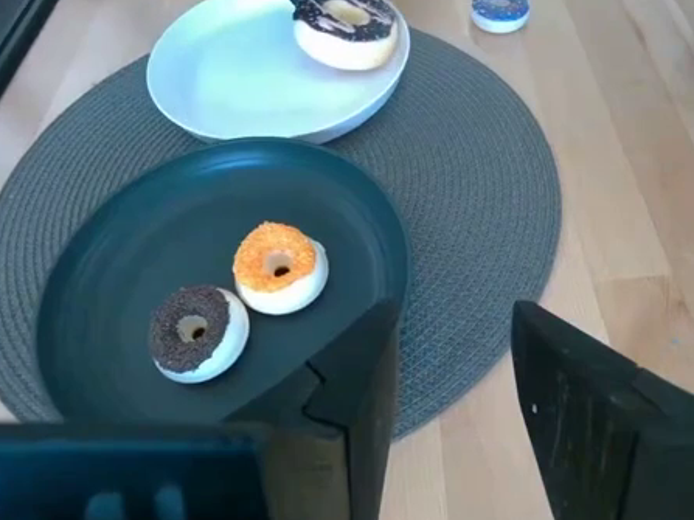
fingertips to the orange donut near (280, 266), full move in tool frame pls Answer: Measured from the fingertips in the gripper's own frame, the orange donut near (280, 266) lies 8.2 cm left, 4.9 cm down and 15.6 cm forward.
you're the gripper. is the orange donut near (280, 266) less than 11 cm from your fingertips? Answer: no
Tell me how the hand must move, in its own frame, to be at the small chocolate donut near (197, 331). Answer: Shift 11.7 cm left, 7.1 cm down and 12.3 cm forward.
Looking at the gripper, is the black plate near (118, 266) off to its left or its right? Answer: Easy: left.
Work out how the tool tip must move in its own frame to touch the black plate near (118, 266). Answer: In gripper coordinates, the offset from the fingertips to the black plate near (118, 266) is 17.8 cm left, 5.5 cm down and 16.8 cm forward.
